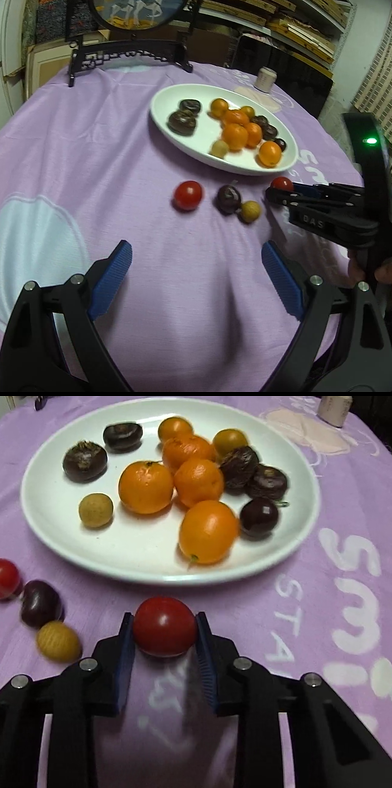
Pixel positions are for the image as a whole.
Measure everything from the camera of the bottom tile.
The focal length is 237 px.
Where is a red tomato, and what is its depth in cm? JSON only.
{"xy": [165, 626], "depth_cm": 10.2}
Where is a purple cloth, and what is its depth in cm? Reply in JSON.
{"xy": [343, 616], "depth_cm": 13.2}
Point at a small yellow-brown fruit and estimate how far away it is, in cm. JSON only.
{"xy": [59, 642], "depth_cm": 10.9}
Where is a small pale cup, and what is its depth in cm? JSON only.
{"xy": [334, 404], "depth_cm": 30.1}
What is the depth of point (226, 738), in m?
0.098
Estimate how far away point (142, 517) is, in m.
0.174
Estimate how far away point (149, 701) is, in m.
0.112
